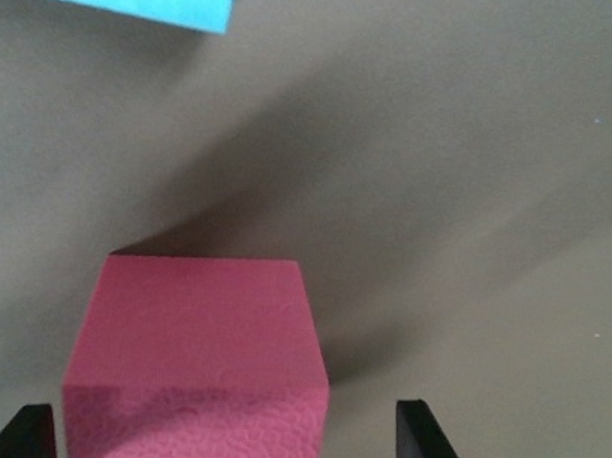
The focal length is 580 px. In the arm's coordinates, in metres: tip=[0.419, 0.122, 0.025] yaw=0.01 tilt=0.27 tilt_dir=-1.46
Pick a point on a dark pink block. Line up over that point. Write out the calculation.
Dark pink block: pixel (196, 383)
Where the gripper would land: (227, 409)
Offset right in the image ~ -0.005 m
Offset up in the image ~ 0.030 m
Image right, in the arm's axes = (cos(yaw), sin(yaw)) = (cos(0.01), sin(0.01)) = (1.000, 0.010)
Image up, in the arm's axes = (-sin(yaw), cos(yaw)) = (-0.010, 1.000)
Move = offset right * image right + offset up * image up = -0.005 * (1.000, 0.010) + 0.030 * (-0.010, 1.000) = (-0.005, 0.030) m
New position = tip + move = (0.419, 0.122) + (-0.005, 0.030) = (0.414, 0.152) m
Length of the move = sqrt((-0.005)**2 + 0.030**2) = 0.030 m
Lined up before the move (within 0.02 m)? 0.030 >= 0.02, so no
